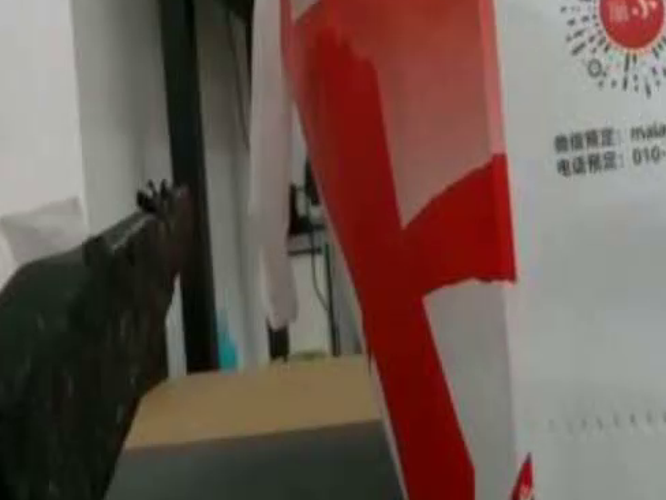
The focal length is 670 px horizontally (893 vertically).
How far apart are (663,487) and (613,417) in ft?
0.074

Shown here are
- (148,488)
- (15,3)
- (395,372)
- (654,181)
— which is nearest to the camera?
(654,181)

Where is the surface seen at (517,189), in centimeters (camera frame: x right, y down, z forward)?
(6.2, -1.5, 21.4)

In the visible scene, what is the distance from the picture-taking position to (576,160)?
0.687ft

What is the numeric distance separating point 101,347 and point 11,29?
36.93 inches

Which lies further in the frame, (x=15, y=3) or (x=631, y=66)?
(x=15, y=3)

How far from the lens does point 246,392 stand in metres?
0.768

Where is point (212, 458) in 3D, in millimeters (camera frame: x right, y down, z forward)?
(-99, 130, 580)

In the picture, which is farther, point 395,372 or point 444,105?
point 395,372

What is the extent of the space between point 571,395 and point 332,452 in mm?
361

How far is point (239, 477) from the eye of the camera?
1.745ft

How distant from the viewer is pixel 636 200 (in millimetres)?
205

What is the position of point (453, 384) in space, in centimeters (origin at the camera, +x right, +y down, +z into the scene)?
(4.3, 3.5, 23.1)

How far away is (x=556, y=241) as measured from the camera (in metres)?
0.210

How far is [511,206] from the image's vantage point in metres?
0.215

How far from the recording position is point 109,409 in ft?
0.317

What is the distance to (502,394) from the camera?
216mm

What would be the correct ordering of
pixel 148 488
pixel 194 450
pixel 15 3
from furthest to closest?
1. pixel 15 3
2. pixel 194 450
3. pixel 148 488

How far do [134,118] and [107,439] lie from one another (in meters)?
1.006

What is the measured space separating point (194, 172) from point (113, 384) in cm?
95.6

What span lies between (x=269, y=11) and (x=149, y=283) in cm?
19.4

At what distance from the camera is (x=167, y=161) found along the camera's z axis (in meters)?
1.150

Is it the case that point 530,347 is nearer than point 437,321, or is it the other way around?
point 530,347
